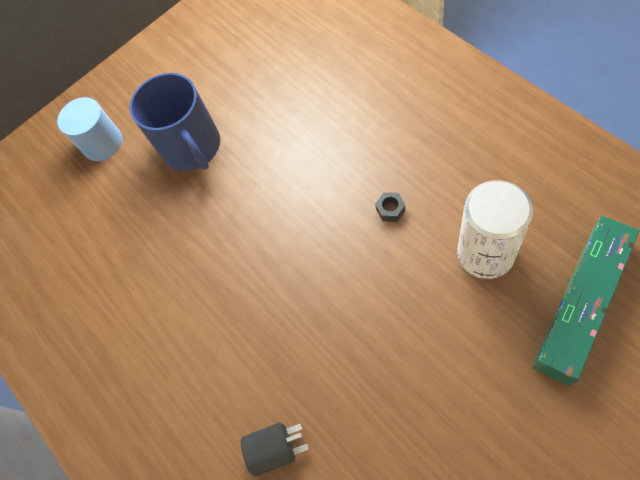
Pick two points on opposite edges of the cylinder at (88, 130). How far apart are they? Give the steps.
Actual span ≈ 5.9 cm
Opposite edges: (74, 144), (106, 114)
Span in pixels = √((106 - 74)² + (144 - 114)²) = 44 px
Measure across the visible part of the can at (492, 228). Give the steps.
Actual span ≈ 6.6 cm
Opposite edges: (463, 217), (522, 241)
Span in pixels = √((522 - 463)² + (241 - 217)²) = 64 px
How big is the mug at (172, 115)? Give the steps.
Actual span ≈ 13.4 cm
Opposite edges: (147, 80), (207, 162)
Span in pixels = √((207 - 147)² + (162 - 80)²) = 102 px
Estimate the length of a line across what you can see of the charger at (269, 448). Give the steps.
Actual span ≈ 6.3 cm
Opposite edges: (244, 458), (302, 436)
Span in pixels = √((302 - 244)² + (458 - 436)²) = 62 px
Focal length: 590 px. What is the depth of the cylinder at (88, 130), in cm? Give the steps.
Distance = focal length × actual span / span in pixels = 590 × 5.9 / 44 = 79.1 cm
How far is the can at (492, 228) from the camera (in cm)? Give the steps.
Distance = focal length × actual span / span in pixels = 590 × 6.6 / 64 = 60.8 cm
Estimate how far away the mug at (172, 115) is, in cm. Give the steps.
Distance = focal length × actual span / span in pixels = 590 × 13.4 / 102 = 77.5 cm
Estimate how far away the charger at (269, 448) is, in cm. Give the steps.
Distance = focal length × actual span / span in pixels = 590 × 6.3 / 62 = 60.0 cm
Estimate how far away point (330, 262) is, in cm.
71.9
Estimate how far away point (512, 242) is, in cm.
58.7
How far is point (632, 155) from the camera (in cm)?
71.7
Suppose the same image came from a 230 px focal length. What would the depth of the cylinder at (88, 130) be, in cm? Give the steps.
Distance = focal length × actual span / span in pixels = 230 × 5.9 / 44 = 30.8 cm
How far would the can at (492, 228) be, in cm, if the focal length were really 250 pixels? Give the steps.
Distance = focal length × actual span / span in pixels = 250 × 6.6 / 64 = 25.8 cm
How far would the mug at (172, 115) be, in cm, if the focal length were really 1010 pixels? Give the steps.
Distance = focal length × actual span / span in pixels = 1010 × 13.4 / 102 = 132.7 cm
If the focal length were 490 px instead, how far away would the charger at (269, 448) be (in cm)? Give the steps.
Distance = focal length × actual span / span in pixels = 490 × 6.3 / 62 = 49.8 cm
